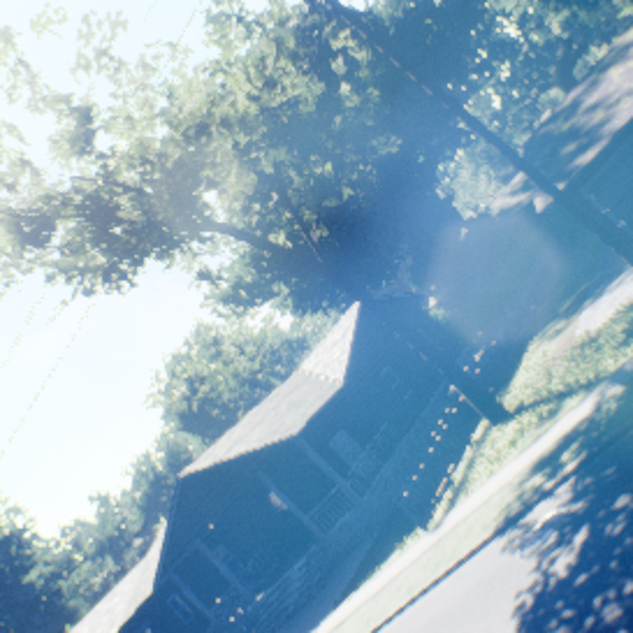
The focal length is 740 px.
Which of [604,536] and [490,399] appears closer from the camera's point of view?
[604,536]

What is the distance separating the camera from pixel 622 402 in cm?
1495

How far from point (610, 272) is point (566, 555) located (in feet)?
58.3

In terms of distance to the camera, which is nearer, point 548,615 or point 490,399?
point 548,615

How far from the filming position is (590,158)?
2385 cm

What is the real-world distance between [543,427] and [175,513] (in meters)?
17.6

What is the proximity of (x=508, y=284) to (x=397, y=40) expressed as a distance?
19987mm

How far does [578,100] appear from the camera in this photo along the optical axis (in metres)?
27.7

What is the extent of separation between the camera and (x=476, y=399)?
24.0 m

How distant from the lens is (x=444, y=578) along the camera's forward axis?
16773mm

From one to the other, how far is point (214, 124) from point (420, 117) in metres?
35.4

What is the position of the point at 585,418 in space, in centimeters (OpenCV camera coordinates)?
(580, 206, 1623)

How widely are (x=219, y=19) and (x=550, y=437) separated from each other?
41217 mm

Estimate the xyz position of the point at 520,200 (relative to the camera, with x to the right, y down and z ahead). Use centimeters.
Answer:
(1625, -953, 5779)

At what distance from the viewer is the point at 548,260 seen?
43.1 metres

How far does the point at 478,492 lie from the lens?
1921 centimetres

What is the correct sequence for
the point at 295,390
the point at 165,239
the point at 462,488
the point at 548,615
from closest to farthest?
the point at 548,615, the point at 462,488, the point at 165,239, the point at 295,390

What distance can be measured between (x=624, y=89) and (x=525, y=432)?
12619 mm

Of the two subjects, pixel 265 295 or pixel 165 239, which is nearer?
pixel 165 239

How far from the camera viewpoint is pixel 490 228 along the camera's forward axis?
2076 inches

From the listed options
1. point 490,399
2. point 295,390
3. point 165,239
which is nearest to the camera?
point 490,399

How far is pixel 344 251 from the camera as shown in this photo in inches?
1896

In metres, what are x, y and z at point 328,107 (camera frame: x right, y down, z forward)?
(0.87, -14.62, 49.57)
